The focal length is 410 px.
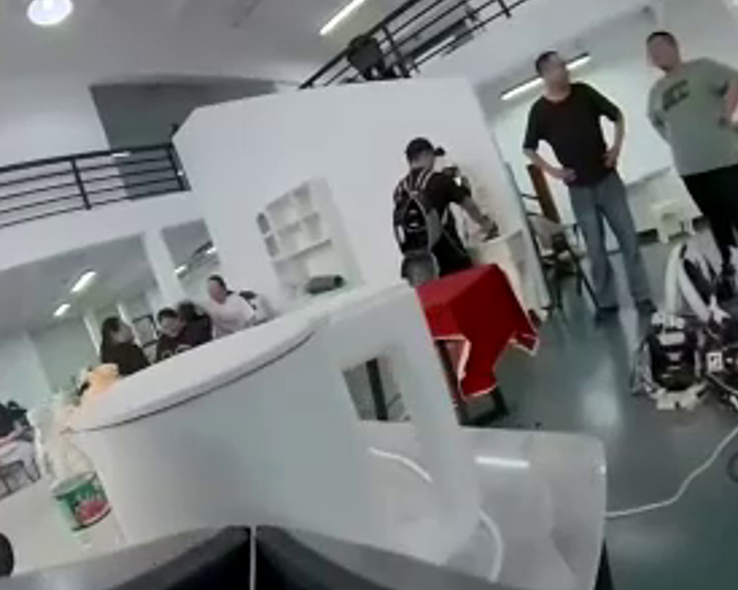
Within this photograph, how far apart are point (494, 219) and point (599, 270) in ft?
3.229

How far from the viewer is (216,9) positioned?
605.0cm

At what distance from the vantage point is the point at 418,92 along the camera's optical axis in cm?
370.3

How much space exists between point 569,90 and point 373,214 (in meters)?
2.140

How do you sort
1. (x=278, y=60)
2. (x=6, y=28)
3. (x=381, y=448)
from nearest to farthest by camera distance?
(x=381, y=448) < (x=6, y=28) < (x=278, y=60)

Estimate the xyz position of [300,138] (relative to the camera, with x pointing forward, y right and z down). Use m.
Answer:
(4.449, -0.717, -1.783)

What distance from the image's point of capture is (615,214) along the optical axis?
302.6 cm

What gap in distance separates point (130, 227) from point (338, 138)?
3111 mm

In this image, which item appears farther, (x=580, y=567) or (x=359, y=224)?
(x=359, y=224)

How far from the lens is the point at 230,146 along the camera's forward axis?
5095 mm

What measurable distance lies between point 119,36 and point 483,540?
787.8 centimetres

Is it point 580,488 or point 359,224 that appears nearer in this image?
point 580,488

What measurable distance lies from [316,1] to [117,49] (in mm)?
3962

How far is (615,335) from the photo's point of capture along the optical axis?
8.945 ft

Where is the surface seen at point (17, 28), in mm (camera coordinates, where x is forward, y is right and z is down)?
(3795, -4626, -4019)

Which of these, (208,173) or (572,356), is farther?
(208,173)

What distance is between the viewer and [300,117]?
4.366 metres

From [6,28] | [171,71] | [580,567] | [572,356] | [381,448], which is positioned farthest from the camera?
[171,71]

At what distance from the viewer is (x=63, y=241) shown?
13.802 feet

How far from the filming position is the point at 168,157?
5.784 m

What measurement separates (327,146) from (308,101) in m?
0.575

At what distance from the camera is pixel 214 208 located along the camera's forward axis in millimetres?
5548

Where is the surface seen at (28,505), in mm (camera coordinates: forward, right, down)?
(615, -728, 472)
